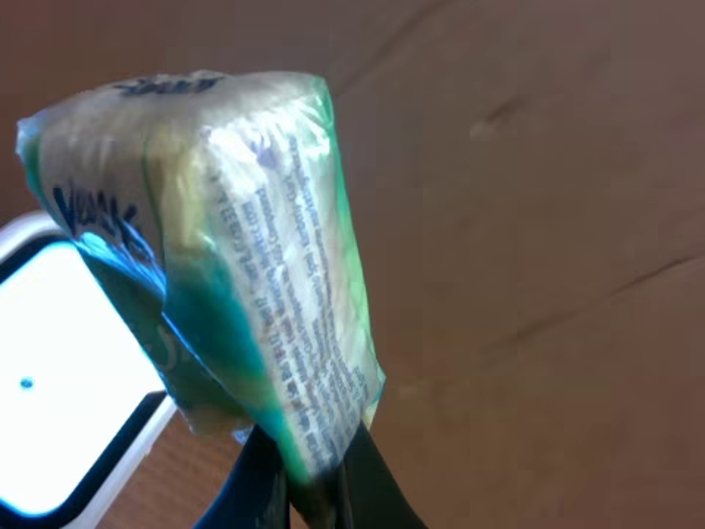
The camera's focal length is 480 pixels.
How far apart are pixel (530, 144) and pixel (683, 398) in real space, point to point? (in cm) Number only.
15.5
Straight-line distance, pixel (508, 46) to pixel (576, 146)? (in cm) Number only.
4.6
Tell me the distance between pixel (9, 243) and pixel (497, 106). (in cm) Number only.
18.0
